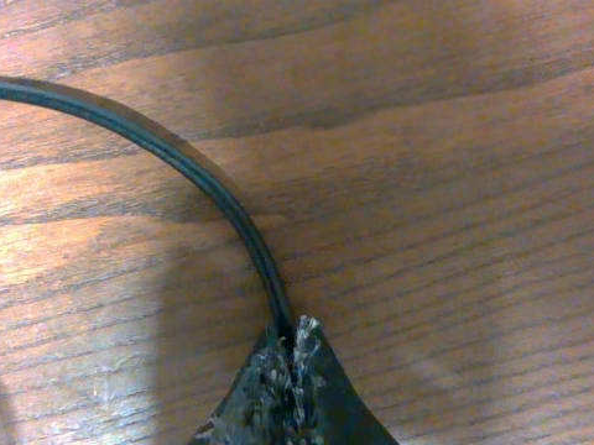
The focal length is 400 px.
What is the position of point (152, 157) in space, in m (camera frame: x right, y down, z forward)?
(-0.037, -0.017, 0.102)

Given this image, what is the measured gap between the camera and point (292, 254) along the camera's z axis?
10.0 cm

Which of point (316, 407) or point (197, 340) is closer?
point (316, 407)

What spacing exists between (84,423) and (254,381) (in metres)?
0.060

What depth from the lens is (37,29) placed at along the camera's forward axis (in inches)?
4.11

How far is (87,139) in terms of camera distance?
103 millimetres

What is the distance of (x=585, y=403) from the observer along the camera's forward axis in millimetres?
96

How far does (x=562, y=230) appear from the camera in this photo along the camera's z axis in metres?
0.099

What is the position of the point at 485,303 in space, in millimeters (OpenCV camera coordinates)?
(45, 19, 98)

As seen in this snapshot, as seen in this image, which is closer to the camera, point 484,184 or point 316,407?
point 316,407

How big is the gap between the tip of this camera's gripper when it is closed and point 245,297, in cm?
1.9

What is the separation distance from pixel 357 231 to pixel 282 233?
0.018 metres

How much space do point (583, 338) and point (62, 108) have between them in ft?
0.467

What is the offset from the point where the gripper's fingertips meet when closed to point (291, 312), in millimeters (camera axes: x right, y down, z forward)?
(3, -12, 4)

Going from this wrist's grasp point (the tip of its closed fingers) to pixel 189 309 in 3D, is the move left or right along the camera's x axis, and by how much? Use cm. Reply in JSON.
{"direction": "left", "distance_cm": 2.3}

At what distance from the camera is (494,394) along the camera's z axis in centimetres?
9.7

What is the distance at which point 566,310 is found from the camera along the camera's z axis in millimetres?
98

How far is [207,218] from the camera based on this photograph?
0.101 metres

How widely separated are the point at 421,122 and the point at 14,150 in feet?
0.348

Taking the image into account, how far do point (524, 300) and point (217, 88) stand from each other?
9.2cm

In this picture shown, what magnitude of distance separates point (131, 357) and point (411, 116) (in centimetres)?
9.3

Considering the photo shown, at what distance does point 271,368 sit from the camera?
73mm

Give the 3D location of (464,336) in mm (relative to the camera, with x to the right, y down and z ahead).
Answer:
(40, 27, 98)
